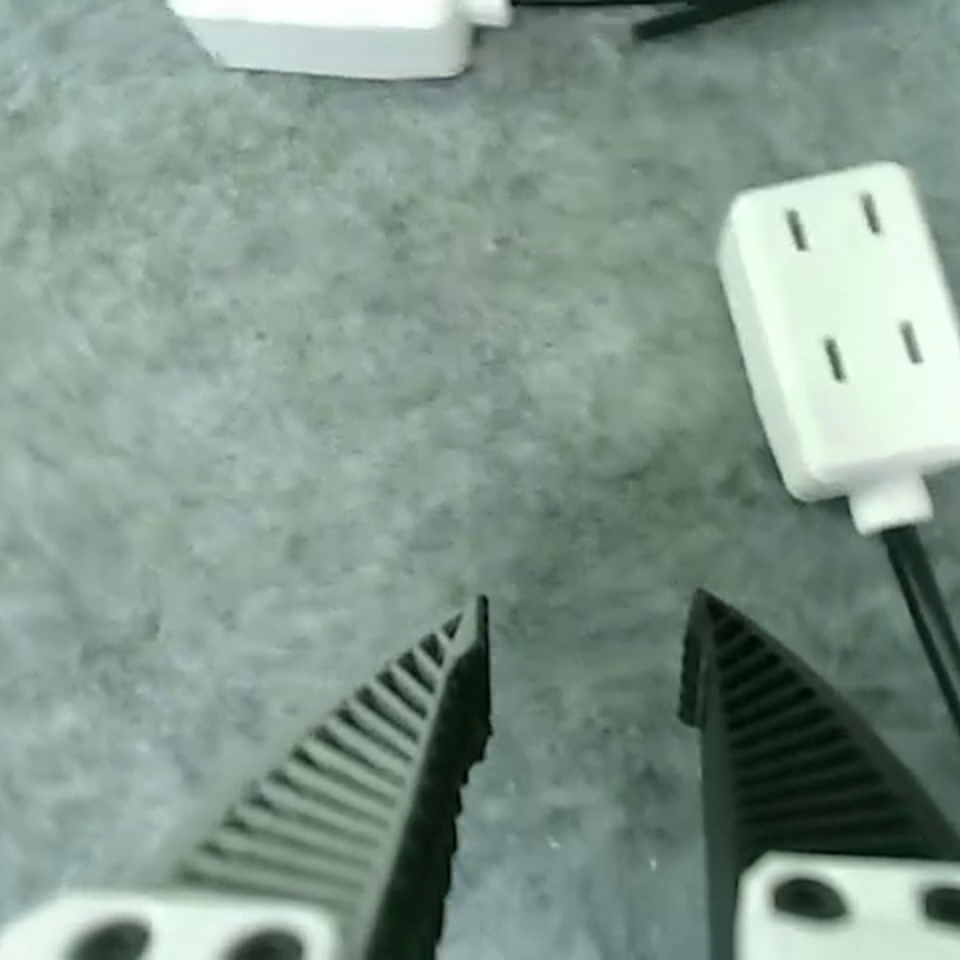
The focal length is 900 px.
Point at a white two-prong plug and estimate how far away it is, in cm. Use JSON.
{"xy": [847, 325], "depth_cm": 13.8}
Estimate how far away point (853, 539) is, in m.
0.15
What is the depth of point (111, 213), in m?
0.17
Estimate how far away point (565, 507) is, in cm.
15.4
